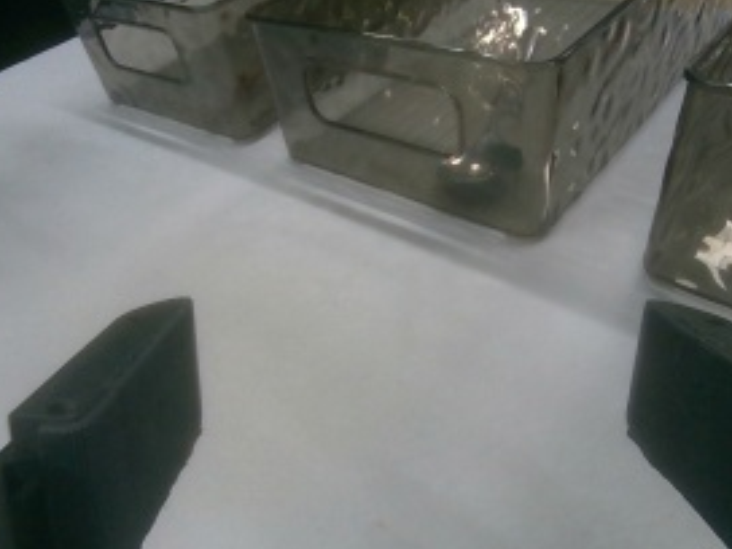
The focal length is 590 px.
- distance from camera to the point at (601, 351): 0.197 m
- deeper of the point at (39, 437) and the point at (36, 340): the point at (36, 340)
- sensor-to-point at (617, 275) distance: 0.221 m
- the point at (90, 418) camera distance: 0.062 m
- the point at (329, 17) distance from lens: 0.310 m
